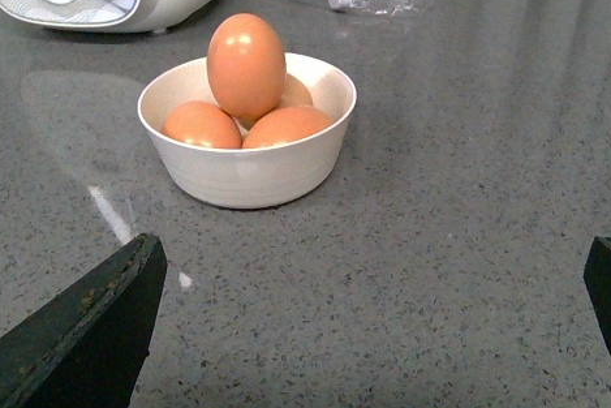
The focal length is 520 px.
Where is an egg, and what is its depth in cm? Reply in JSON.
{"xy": [246, 55], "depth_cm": 26.3}
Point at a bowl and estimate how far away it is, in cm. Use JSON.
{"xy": [263, 176], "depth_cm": 25.2}
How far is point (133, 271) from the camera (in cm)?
8.7
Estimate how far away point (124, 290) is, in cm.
8.4
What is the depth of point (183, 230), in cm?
26.1
